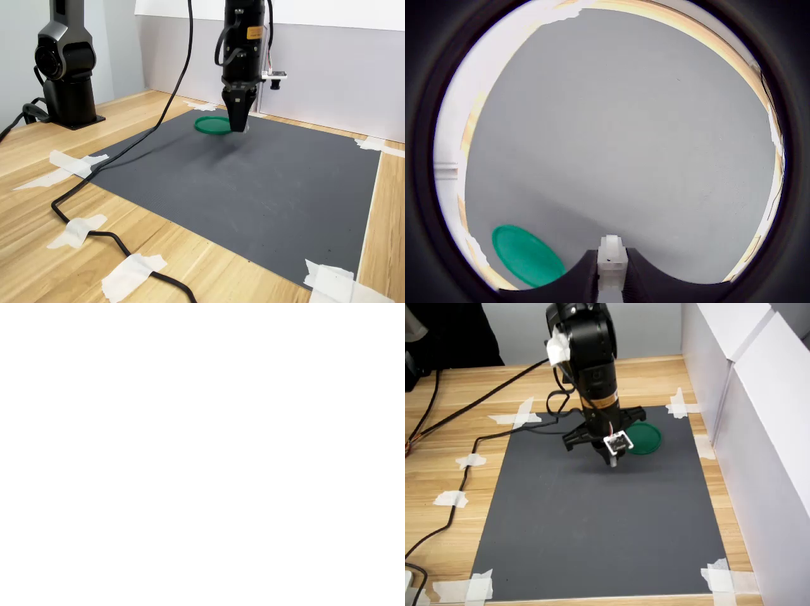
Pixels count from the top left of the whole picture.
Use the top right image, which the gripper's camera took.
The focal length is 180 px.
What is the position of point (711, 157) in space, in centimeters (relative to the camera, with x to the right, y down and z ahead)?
(8.0, 0.1, 11.7)

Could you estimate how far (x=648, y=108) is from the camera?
0.395 ft

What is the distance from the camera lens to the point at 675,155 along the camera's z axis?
11.8cm

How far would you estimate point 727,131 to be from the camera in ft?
0.386

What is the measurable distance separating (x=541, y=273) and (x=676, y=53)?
0.241 m

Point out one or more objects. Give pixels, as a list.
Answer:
- white terminal (611, 260)

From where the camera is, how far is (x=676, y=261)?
113 millimetres

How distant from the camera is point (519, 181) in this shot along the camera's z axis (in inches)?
4.75

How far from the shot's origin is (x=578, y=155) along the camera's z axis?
0.394ft

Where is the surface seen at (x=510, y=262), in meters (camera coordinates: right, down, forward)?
(-0.105, 0.114, 0.113)

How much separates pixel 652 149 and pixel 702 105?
0.193 ft

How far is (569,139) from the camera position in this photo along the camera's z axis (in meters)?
0.121

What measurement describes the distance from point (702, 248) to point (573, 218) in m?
0.117

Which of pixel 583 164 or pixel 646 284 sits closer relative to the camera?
pixel 646 284

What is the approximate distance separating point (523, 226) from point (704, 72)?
0.212 m

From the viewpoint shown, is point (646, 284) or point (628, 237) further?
point (628, 237)

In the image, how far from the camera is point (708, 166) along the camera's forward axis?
117mm
